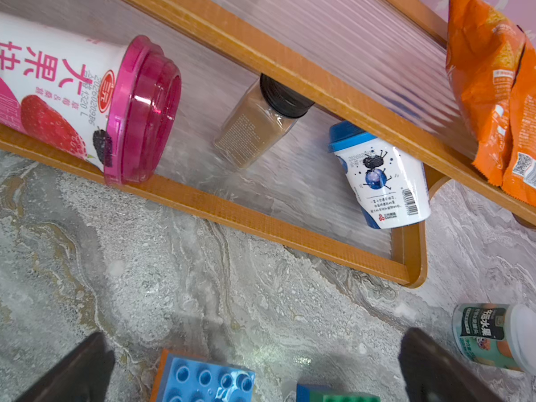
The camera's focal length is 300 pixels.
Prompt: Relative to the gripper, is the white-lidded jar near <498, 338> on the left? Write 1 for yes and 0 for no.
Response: 0

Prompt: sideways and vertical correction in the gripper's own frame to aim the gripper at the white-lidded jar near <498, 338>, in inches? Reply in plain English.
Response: To center the white-lidded jar near <498, 338> on the tool axis, the gripper moves 10.8 in right and 8.8 in down.

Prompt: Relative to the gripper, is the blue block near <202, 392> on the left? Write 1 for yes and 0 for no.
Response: 1

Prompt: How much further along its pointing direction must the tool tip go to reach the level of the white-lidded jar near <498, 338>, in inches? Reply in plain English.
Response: The forward offset of the white-lidded jar near <498, 338> from the gripper's fingertips along the gripper's axis is 6.4 in.

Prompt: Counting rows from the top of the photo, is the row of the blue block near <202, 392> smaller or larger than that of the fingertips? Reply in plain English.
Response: The row number is larger for the blue block near <202, 392>.

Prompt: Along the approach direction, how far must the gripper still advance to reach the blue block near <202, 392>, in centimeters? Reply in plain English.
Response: The approach-axis offset between the TCP and the blue block near <202, 392> is 5.7 cm.

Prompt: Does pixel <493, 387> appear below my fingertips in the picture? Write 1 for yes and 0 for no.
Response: 1.

